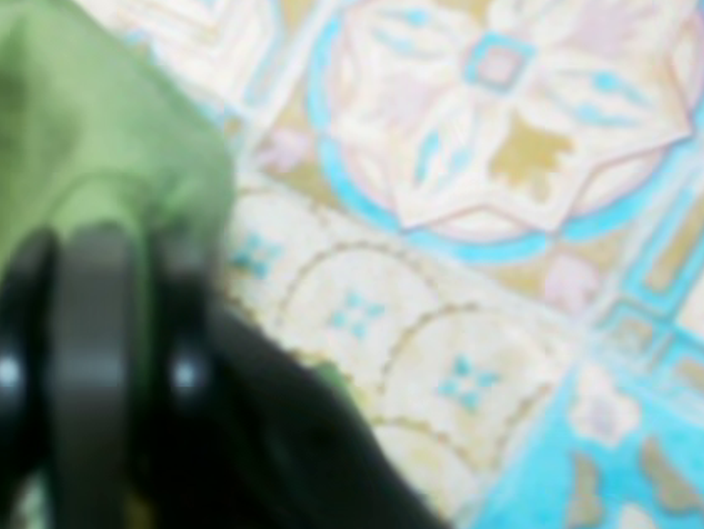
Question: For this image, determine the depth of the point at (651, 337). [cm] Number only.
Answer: 19.7

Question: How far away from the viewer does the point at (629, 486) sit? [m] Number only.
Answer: 0.190

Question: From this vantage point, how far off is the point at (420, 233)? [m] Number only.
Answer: 0.214

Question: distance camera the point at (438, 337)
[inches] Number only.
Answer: 8.1

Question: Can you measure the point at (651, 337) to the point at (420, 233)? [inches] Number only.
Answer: 2.0

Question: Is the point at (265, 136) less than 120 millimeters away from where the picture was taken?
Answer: nope

